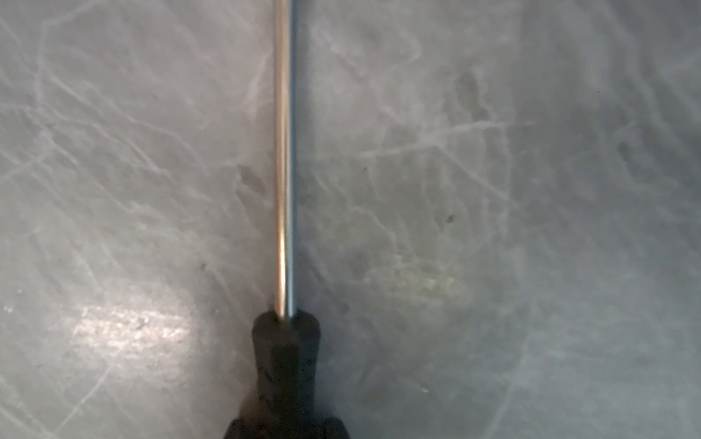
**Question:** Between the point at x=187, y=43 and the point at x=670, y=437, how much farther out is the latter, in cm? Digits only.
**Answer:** 3.5

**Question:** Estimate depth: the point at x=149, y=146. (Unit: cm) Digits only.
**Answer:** 7.5

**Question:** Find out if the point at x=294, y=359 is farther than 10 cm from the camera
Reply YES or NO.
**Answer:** NO

